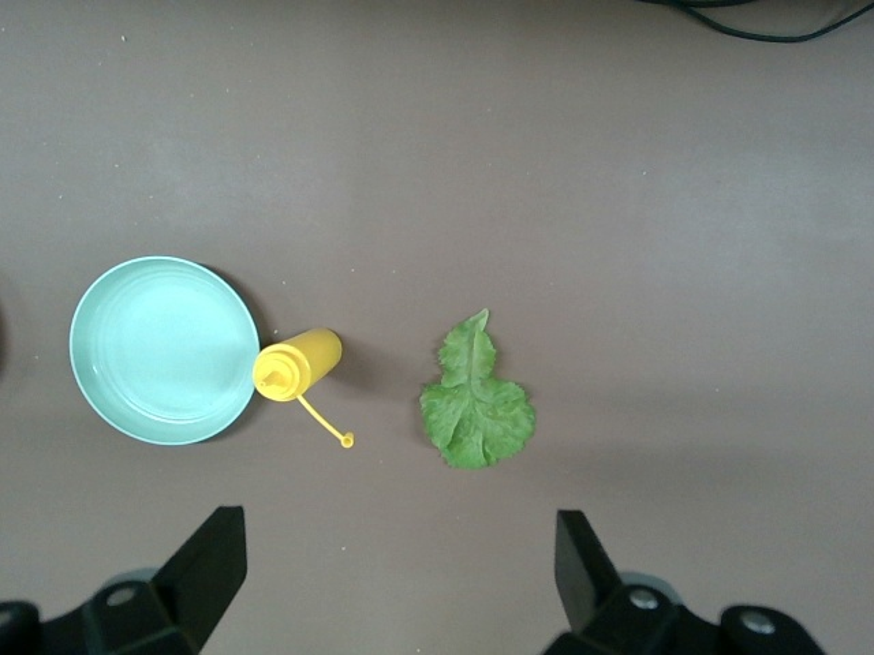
### Hey, is the yellow squeeze bottle at most 0.4 m away from the gripper's fingertips if you measure in a straight line? (yes/no)
yes

### To bring the yellow squeeze bottle to the green lettuce leaf, should the robot move it toward the left or the right side of the image?
right

